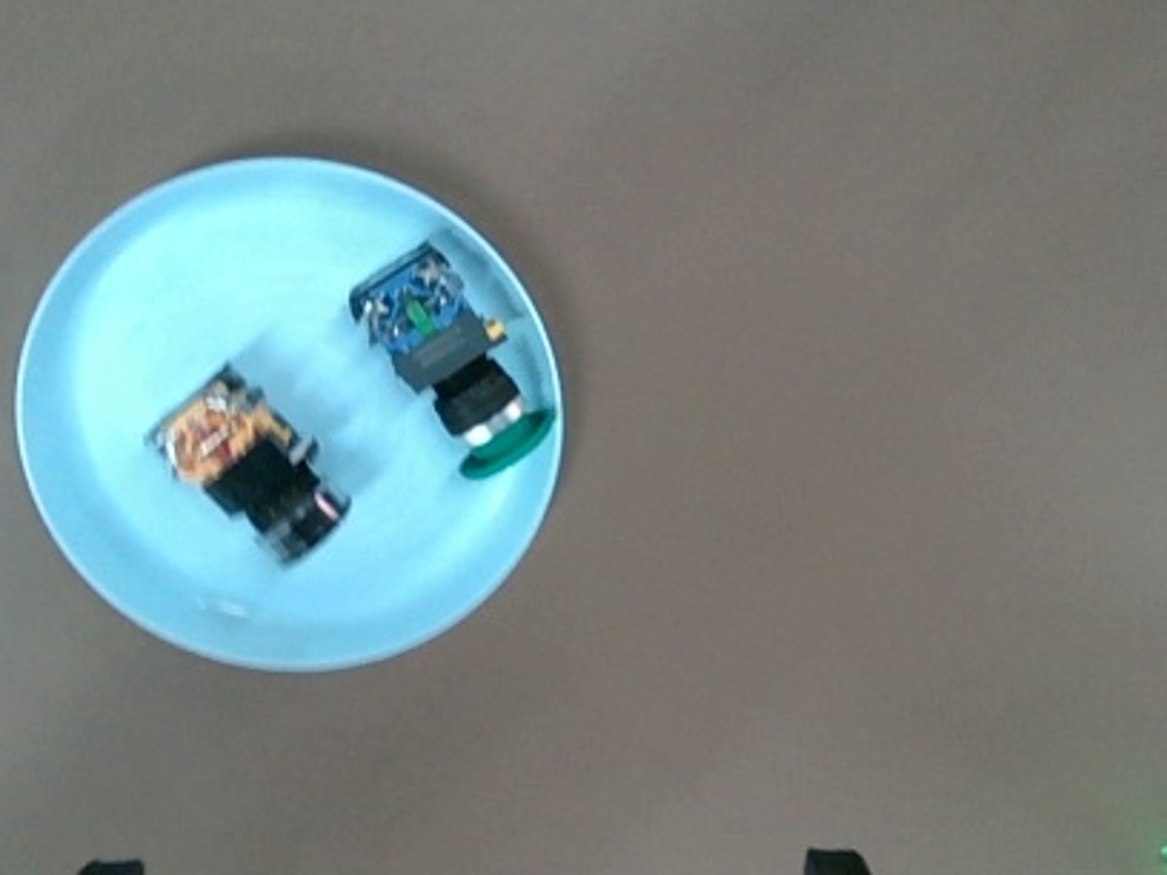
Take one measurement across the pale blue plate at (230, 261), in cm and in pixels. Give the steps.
Real size ≈ 18.6 cm
Opposite edges: (290, 158), (290, 670)
Size in pixels = 670 - 158 = 512 px
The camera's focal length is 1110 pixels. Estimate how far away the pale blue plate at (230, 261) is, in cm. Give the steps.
Distance = focal length × real size / size in pixels = 1110 × 18.6 / 512 = 40.3 cm
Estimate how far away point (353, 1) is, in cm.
35.7
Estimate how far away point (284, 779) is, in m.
0.446
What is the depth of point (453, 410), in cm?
38.0
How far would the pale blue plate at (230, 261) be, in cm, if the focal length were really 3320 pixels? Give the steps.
Distance = focal length × real size / size in pixels = 3320 × 18.6 / 512 = 120.6 cm
